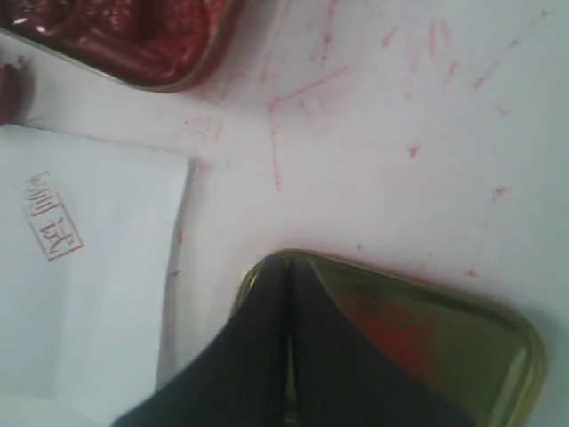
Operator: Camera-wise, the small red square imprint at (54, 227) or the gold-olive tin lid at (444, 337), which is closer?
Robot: The gold-olive tin lid
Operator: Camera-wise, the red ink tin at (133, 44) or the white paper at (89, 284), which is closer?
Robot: The red ink tin
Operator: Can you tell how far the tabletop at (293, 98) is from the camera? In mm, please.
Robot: 186 mm
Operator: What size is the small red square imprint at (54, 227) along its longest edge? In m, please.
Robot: 0.039 m
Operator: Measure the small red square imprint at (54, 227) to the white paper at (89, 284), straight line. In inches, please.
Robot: 1.3 in
